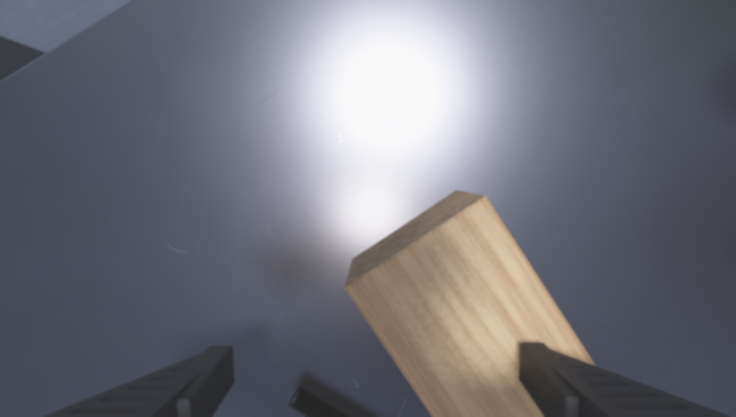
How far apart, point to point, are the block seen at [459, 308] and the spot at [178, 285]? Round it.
That's roughly 10cm.

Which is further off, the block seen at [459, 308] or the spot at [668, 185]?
That's the spot at [668, 185].

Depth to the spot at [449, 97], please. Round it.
About 15cm.

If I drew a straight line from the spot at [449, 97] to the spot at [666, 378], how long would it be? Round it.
That's roughly 13cm.

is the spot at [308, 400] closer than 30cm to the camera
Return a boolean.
True

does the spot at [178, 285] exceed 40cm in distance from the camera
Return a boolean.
False

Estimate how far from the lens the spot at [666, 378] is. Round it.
The depth is 15cm.

